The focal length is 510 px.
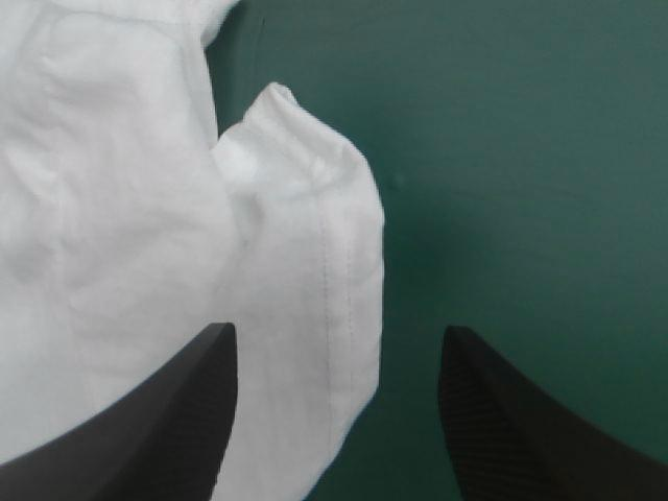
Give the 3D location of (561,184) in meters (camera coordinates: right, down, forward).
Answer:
(0.075, -0.014, 0.170)

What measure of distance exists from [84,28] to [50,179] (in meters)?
0.048

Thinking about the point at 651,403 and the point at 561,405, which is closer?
the point at 561,405

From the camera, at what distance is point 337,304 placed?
156 millimetres

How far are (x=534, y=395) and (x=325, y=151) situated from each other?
0.320 feet

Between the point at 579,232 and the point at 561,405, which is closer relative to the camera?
the point at 561,405

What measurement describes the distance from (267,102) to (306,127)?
0.60 inches

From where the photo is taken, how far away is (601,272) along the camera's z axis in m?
0.174

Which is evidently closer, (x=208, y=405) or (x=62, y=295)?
(x=208, y=405)

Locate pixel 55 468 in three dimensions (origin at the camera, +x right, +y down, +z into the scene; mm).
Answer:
(-35, 30, 65)

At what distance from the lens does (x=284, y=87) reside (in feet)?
0.549

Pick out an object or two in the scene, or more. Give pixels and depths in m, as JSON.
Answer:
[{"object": "sleeve", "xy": [314, 262], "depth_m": 0.152}]

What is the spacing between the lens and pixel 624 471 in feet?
0.218

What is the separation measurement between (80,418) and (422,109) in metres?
0.159

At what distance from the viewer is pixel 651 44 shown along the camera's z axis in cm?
16.2

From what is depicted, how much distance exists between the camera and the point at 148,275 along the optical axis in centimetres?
16.6

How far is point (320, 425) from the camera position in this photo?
16.9cm

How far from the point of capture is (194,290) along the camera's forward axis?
0.166 meters
